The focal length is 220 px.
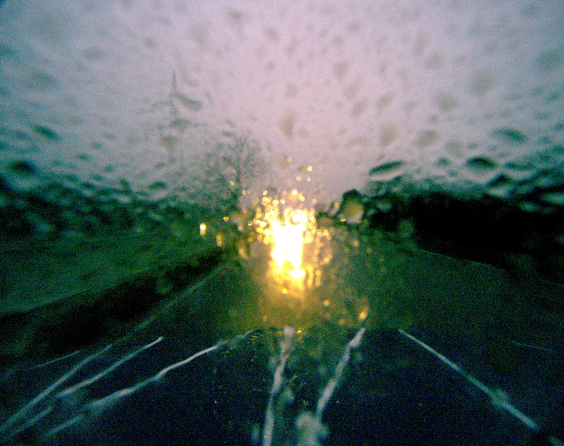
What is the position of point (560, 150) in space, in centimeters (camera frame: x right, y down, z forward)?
(7196, -1868, 5251)

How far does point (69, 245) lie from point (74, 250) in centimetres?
1450

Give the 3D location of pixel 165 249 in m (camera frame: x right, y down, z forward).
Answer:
(-19.21, 4.40, 36.80)

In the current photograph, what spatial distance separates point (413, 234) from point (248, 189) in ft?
61.4

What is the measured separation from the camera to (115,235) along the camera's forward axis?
245ft

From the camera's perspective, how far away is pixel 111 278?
1837cm

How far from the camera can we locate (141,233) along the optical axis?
79.8 m

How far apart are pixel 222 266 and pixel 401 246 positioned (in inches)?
348

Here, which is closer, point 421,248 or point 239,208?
point 421,248

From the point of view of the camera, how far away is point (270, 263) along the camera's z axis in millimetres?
7984

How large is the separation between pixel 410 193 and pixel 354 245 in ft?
47.0

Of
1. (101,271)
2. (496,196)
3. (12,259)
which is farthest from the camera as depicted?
(12,259)

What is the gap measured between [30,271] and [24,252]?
23.1 metres

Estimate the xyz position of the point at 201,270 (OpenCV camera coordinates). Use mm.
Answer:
(-2575, 1518, 7137)

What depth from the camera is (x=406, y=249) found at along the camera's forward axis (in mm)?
9992

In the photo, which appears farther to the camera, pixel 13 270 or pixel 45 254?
pixel 45 254

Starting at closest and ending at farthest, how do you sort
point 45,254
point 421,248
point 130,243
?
1. point 421,248
2. point 45,254
3. point 130,243

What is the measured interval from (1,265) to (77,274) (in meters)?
17.4

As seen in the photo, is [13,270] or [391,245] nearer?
[391,245]

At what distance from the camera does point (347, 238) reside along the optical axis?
15.6 metres

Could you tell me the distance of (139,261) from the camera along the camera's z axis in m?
26.6

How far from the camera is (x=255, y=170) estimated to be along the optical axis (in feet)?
89.2

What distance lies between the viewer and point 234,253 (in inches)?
413
